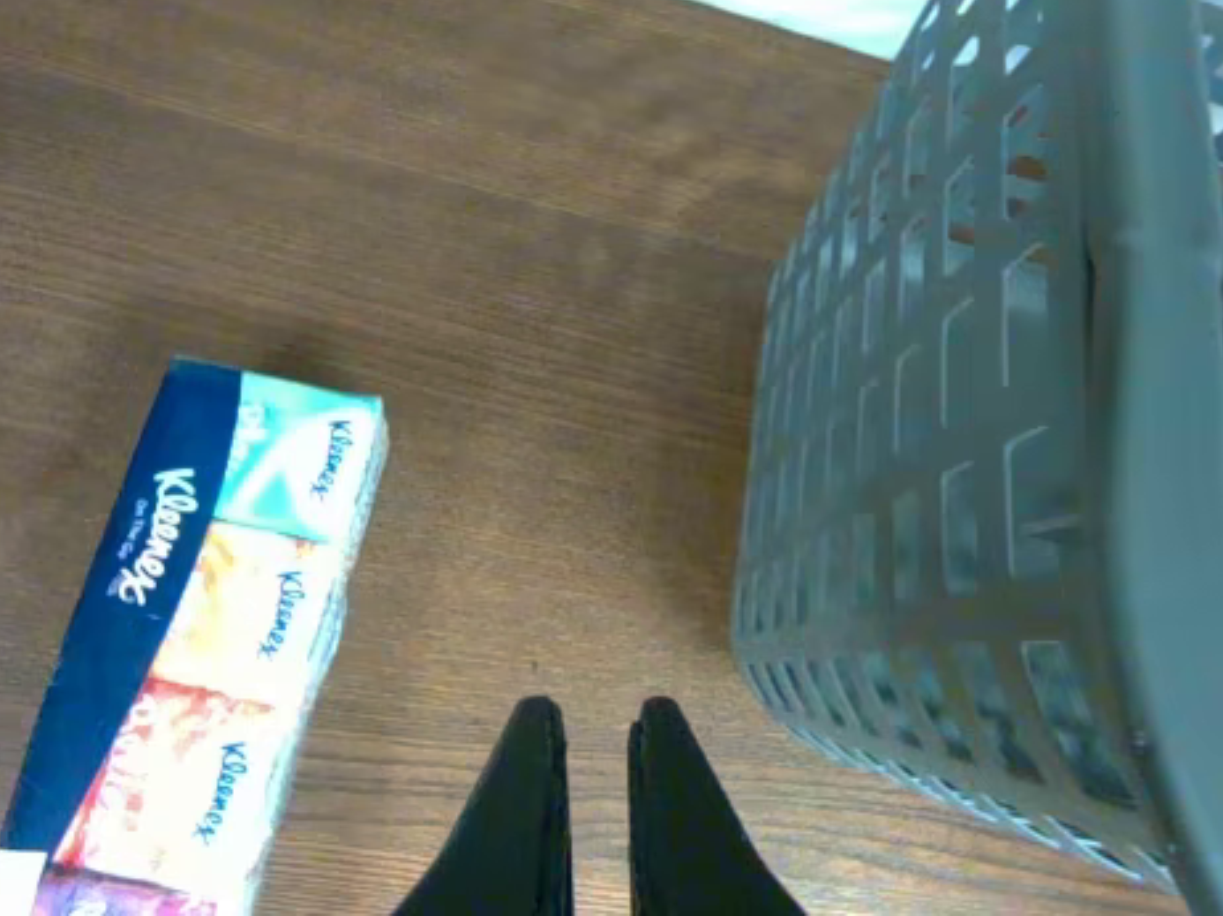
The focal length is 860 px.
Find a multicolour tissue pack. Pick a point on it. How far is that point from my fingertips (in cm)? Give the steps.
Where the fingertips would meet: pixel (628, 745), depth ≈ 9.5 cm
Multicolour tissue pack: pixel (202, 636), depth ≈ 26.9 cm
Ahead = object depth - fingertip depth = 26.9 - 9.5 = 17.4 cm
Right of the fingertips ≈ -13.6 cm
Down from the fingertips ≈ 2.8 cm
Total distance = √(ahead² + right² + down²) = √(17.4² + (-13.6)² + 2.8²) = 22.3 cm
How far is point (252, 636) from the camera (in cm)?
27.3
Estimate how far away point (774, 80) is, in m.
0.461
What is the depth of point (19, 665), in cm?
30.4
